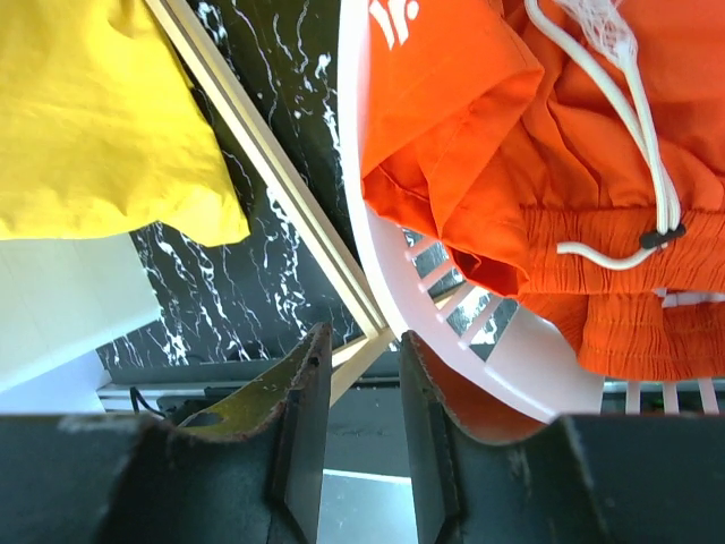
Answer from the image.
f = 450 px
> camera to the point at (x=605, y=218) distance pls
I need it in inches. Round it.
That's 9 in.
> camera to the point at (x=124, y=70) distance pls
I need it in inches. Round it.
That's 17 in.
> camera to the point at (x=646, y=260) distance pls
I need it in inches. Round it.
That's 9 in.
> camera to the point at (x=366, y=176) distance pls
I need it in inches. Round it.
That's 9 in.
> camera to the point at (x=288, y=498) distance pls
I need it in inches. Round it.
That's 3 in.
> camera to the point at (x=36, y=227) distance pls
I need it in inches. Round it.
That's 14 in.
